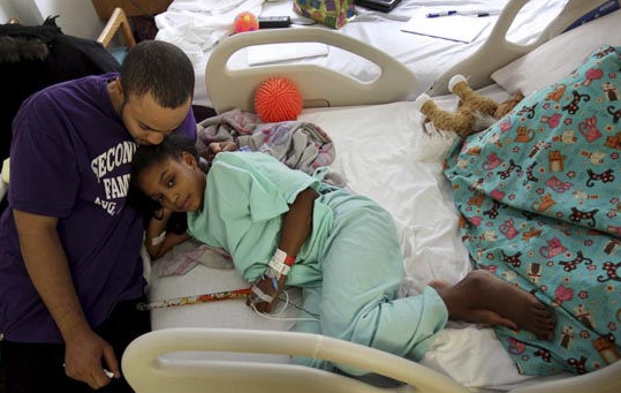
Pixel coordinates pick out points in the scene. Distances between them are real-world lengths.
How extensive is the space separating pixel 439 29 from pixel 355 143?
104cm

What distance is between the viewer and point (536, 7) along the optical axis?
2326 mm

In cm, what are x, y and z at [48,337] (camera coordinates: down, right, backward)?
(38, -71, -114)

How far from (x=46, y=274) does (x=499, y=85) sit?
1830mm

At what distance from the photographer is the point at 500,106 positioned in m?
1.66

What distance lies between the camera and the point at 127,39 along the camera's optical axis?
2836 millimetres

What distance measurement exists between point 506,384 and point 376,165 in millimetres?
870

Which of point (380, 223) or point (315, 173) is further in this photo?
point (315, 173)

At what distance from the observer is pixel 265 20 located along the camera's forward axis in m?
2.46

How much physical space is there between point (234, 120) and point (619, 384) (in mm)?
1514

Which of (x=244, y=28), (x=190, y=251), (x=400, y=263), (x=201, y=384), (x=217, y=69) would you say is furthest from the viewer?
(x=244, y=28)

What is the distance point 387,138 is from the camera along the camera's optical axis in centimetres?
176

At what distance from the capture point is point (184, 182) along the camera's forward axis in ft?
4.38

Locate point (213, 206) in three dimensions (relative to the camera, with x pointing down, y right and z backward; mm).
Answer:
(34, -316, -1382)

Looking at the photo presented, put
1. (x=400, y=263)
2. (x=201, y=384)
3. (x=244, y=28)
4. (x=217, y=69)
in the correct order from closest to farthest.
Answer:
(x=201, y=384)
(x=400, y=263)
(x=217, y=69)
(x=244, y=28)

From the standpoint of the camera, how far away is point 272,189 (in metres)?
1.32

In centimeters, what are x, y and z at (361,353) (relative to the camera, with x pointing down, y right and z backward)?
(33, 11, -90)

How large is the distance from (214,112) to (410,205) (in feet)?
3.70

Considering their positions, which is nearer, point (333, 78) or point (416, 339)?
point (416, 339)

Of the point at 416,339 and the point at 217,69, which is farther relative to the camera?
the point at 217,69

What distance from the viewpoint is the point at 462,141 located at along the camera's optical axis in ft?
5.44

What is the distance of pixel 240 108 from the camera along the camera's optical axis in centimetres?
195

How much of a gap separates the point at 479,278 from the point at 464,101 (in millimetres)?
840
